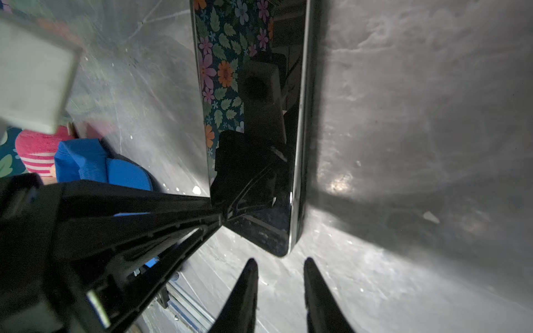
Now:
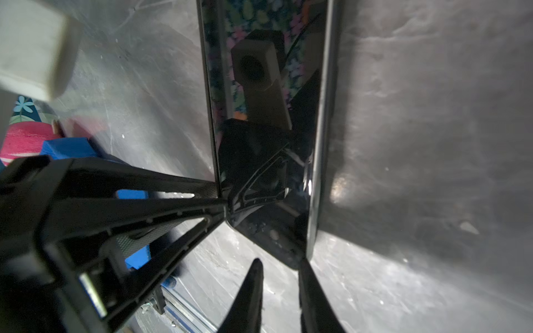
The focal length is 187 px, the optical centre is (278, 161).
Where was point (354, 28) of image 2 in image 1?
[327, 41]
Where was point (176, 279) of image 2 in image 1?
[179, 273]
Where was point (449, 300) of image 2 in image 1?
[418, 285]
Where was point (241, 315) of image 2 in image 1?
on the gripper
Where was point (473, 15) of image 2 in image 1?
[421, 30]
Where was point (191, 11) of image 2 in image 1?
[190, 25]
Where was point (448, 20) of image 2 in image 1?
[402, 35]
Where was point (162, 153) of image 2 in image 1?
[166, 152]
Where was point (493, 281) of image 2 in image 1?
[454, 266]
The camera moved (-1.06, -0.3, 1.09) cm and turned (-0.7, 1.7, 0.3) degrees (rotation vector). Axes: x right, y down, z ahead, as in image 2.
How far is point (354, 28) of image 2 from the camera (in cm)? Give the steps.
Match in image 1: (327, 41)
Lens distortion: small, but non-square pixels can throw off triangulation
Estimated depth: about 7.4 cm
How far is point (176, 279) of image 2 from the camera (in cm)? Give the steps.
Match in image 1: (179, 273)
Lens distortion: small, but non-square pixels can throw off triangulation
Estimated depth: about 26.9 cm
